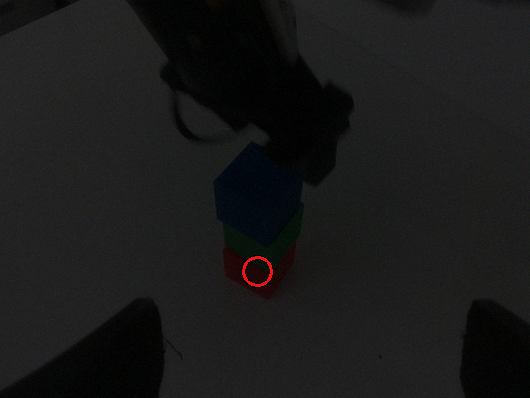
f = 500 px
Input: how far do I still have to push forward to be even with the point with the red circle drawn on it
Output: 29.3 centimeters.
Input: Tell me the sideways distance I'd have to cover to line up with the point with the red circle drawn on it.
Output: Left 3.4 centimeters.
